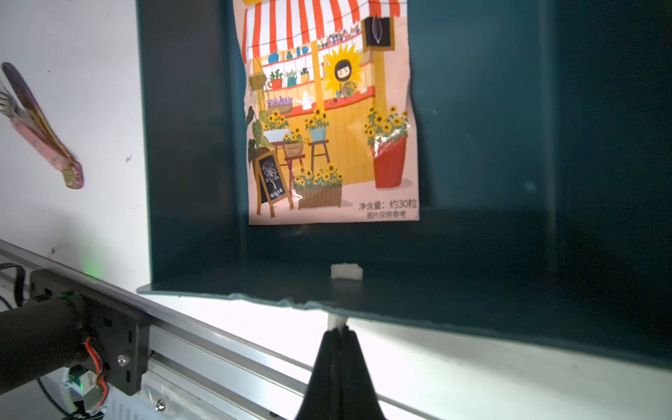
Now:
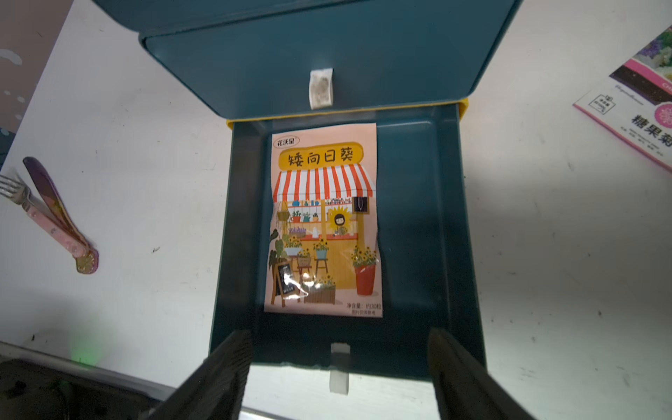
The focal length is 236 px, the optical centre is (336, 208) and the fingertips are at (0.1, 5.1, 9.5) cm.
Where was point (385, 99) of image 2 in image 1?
out of view
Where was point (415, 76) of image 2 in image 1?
out of view
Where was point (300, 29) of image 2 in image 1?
out of view
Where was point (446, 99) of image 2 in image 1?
out of view
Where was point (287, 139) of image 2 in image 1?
out of view
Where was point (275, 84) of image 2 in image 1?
out of view
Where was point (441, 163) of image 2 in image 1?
out of view
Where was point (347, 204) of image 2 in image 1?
[354, 38]
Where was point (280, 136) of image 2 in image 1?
out of view
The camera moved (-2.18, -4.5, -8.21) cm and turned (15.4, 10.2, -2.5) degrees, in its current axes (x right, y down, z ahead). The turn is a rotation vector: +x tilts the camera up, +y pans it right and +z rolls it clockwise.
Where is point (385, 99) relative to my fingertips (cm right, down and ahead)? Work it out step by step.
Match in image 1: out of view, so can't triangulate
Estimated depth ≈ 16.1 cm
Right of the camera ≈ 3.3 cm
Down from the camera ≈ -6.9 cm
From the fingertips = (right, down, depth) - fingertips = (3.3, -6.9, 16.1) - (0.1, 5.1, 9.5) = (3.2, -12.0, 6.6) cm
Between the fingers? no
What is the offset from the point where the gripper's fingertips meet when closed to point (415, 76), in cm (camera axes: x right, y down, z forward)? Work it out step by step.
Match in image 1: out of view, so can't triangulate
Estimated depth ≈ 14.1 cm
Right of the camera ≈ 4.7 cm
Down from the camera ≈ -7.4 cm
From the fingertips = (right, down, depth) - fingertips = (4.7, -7.4, 14.1) - (0.1, 5.1, 9.5) = (4.6, -12.5, 4.6) cm
Between the fingers? no
